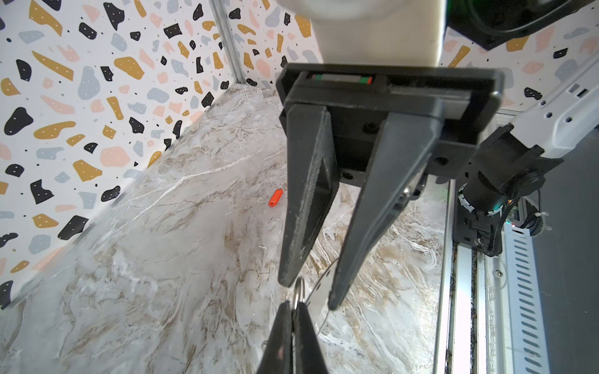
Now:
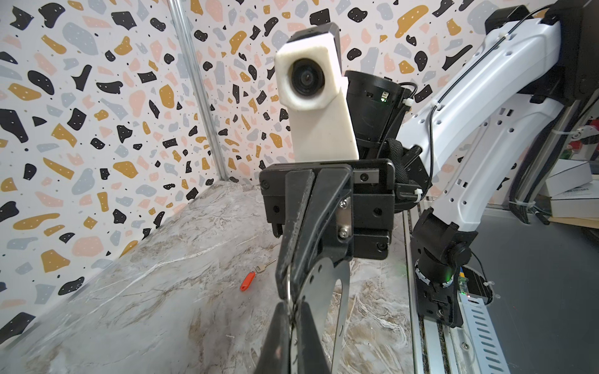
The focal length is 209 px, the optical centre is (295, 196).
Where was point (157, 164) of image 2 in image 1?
[163, 60]
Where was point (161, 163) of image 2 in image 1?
[167, 60]
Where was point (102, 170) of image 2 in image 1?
[103, 69]
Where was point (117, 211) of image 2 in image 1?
[133, 120]
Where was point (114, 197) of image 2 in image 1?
[125, 102]
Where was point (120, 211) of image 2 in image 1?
[136, 119]
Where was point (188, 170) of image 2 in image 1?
[199, 70]
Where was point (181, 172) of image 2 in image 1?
[192, 72]
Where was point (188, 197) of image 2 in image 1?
[204, 104]
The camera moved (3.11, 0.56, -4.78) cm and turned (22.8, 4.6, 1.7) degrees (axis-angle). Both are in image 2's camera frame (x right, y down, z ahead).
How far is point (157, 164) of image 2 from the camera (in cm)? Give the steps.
Match in image 1: (163, 60)
Lens distortion: small, but non-square pixels can throw off triangulation
Depth by eye ~ 67.5 cm
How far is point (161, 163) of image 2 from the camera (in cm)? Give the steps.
Match in image 1: (167, 60)
Lens distortion: small, but non-square pixels can throw off triangulation
Depth by eye ~ 68.6 cm
